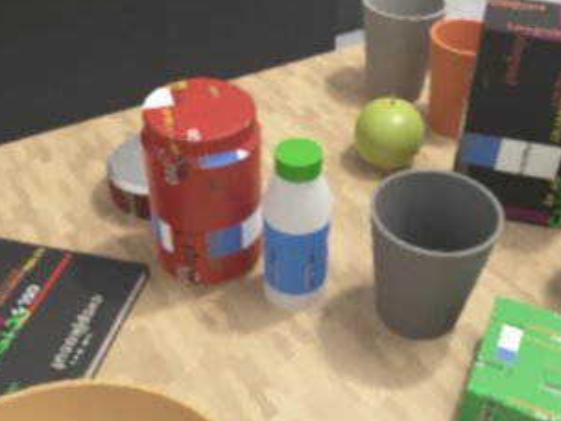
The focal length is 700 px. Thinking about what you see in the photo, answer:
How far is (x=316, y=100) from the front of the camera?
69.5 centimetres

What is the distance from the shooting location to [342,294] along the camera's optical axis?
499mm

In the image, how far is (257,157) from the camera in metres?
0.457

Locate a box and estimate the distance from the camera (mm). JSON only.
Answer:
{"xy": [537, 104], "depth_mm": 487}

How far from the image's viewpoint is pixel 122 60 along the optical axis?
0.781m

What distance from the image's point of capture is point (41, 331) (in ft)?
1.500

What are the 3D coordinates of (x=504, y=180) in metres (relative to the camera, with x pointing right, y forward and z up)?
(0.174, 0.535, 0.024)

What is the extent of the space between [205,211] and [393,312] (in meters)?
0.139

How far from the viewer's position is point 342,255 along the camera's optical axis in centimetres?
52.8

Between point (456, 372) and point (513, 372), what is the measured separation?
0.052 m

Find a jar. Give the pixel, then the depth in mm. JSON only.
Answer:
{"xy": [203, 180], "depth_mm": 437}

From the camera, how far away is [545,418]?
0.378 metres

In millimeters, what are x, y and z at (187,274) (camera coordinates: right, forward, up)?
(-64, 494, -44)

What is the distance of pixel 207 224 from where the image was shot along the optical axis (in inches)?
18.14
